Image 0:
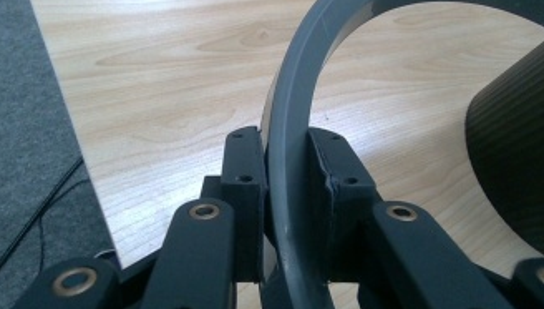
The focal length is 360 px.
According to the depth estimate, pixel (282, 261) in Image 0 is 8.2 cm from the camera.
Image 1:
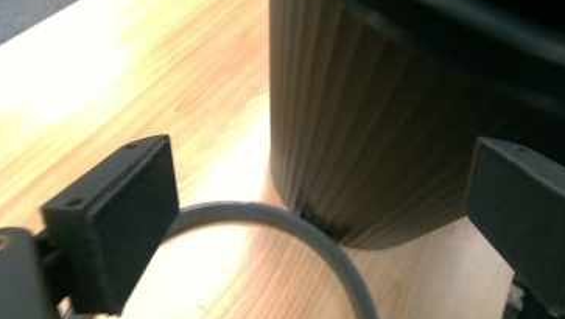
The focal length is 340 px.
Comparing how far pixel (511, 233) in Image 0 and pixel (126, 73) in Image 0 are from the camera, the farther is pixel (511, 233) in Image 0.
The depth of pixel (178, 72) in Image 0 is 27.3 cm.
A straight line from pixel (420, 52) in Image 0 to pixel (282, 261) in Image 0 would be 35.6 cm long.
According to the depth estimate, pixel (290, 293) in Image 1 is 30.0 cm from the camera.
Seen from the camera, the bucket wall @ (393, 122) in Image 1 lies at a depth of 13.8 cm.
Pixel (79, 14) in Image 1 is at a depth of 43.8 cm.
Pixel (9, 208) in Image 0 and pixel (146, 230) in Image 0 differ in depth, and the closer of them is pixel (146, 230) in Image 0.
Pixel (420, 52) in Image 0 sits 37.8 cm from the camera.
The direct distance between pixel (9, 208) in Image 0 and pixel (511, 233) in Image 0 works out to 87.7 cm.
